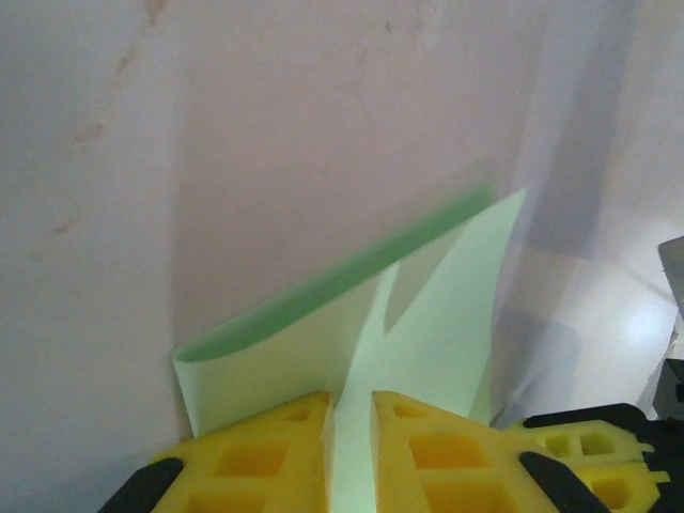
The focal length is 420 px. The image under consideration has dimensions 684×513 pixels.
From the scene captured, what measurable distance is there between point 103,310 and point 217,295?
0.02 metres

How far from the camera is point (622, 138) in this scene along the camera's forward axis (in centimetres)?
19.7

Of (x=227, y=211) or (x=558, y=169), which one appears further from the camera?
(x=558, y=169)

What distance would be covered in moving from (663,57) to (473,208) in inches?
7.01

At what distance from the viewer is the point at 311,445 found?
0.224ft

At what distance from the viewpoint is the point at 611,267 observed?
24.1 cm

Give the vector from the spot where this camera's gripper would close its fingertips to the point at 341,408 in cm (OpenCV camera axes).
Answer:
(-0.2, 0.2, 0.7)

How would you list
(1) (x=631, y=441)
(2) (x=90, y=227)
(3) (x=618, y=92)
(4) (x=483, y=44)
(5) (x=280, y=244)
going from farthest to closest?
(3) (x=618, y=92) > (1) (x=631, y=441) > (4) (x=483, y=44) > (5) (x=280, y=244) > (2) (x=90, y=227)

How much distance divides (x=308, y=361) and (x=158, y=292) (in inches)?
1.40

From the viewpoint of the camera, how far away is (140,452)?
0.217 ft

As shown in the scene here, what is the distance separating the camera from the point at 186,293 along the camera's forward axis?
0.213ft

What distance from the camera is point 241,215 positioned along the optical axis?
0.07 m

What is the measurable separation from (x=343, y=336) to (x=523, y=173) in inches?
3.28

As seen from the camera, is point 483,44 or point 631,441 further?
point 631,441

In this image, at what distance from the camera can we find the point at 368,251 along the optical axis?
91 mm

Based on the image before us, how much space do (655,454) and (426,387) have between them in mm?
75

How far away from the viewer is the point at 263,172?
69mm

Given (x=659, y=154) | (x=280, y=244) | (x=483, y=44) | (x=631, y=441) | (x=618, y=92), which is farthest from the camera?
(x=659, y=154)

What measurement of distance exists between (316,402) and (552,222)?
4.82 inches

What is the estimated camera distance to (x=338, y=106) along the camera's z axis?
0.08 metres

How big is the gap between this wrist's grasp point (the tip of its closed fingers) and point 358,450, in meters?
0.03

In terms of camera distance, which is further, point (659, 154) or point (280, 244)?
point (659, 154)

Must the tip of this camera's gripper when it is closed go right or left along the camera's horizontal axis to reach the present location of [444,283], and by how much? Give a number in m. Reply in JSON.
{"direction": "right", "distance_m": 0.027}

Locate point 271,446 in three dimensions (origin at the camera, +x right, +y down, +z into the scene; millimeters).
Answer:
(-12, 32, 70)

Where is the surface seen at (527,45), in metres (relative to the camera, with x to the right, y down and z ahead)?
(0.052, -0.059, 0.117)

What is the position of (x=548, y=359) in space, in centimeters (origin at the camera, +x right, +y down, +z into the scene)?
(9.9, 5.0, 20.0)

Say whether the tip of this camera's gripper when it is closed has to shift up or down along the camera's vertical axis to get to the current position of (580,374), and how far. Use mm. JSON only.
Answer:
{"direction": "down", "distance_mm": 37}
